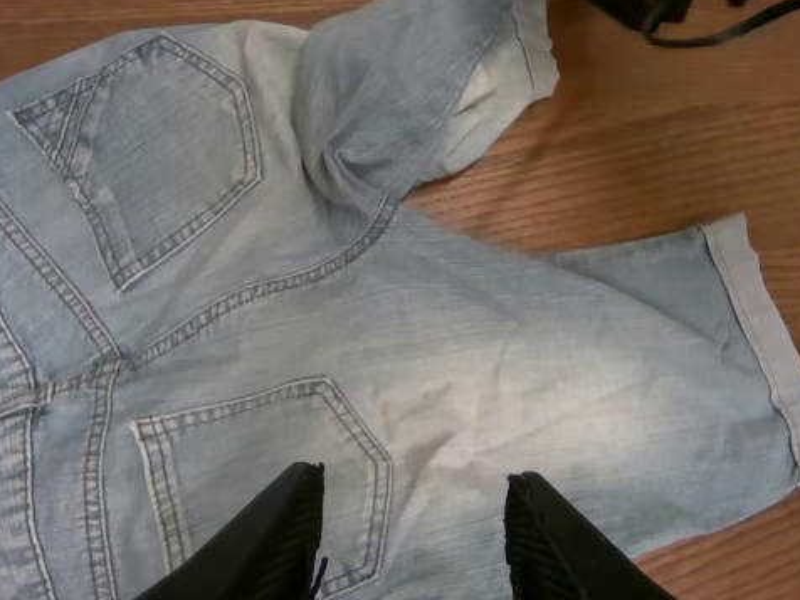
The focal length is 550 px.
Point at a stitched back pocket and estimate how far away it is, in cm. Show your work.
Pixel: (142, 131)
Edges: (74, 197), (244, 93)
Size in the image = √((244 - 74)² + (197 - 93)²) = 199 px
Actual size ≈ 12.6 cm
Distance = focal length · actual size / size in the image = 550 · 12.6 / 199 = 34.8 cm
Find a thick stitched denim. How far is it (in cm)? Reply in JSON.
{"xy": [202, 320], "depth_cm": 33.6}
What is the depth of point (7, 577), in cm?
29.6
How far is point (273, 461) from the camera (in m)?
0.330
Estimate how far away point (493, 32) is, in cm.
40.7
